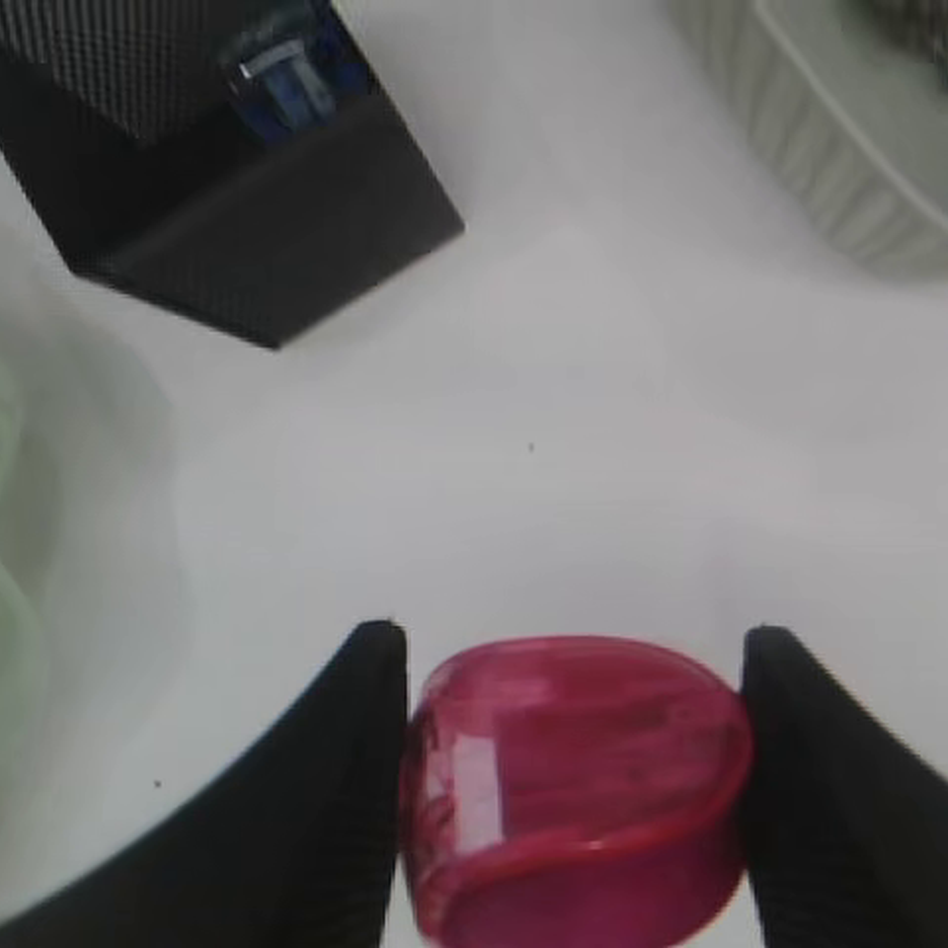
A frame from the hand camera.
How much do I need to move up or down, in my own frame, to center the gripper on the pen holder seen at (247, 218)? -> 1.7 inches up
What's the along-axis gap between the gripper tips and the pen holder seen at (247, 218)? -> 4.2 inches
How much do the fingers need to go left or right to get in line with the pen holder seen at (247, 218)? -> 2.7 inches to the left
